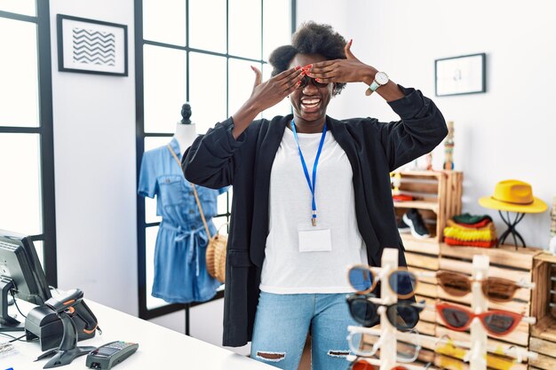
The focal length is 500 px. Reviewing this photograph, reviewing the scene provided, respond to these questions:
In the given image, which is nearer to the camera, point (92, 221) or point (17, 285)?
point (17, 285)

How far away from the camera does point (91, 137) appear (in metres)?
2.62

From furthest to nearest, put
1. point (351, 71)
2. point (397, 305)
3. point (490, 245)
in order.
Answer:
point (490, 245) → point (351, 71) → point (397, 305)

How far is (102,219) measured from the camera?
2.69 metres

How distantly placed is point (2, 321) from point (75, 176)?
1.01 meters

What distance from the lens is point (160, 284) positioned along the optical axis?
8.72ft

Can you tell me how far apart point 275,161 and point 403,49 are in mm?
2582

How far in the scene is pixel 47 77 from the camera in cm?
244

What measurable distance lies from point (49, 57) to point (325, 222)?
67.8 inches

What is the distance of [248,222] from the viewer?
158cm

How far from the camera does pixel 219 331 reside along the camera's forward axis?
336 centimetres

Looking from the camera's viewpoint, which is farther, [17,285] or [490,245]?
[490,245]

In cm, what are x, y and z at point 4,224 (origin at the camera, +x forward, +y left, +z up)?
(246, 134, -19)

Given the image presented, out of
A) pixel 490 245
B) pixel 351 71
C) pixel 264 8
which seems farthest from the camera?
pixel 264 8

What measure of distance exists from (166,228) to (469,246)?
1.85 meters

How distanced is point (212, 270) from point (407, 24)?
238 centimetres

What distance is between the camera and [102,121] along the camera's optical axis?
2.66 m

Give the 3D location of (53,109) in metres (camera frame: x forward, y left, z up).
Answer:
(2.47, 1.11, 0.37)

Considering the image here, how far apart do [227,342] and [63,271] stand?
52.9 inches

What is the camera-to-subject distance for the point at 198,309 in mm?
3217

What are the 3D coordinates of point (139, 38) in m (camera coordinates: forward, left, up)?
(2.83, 0.78, 0.83)

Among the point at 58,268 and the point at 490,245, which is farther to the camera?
the point at 490,245

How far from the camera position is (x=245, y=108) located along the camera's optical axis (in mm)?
1521
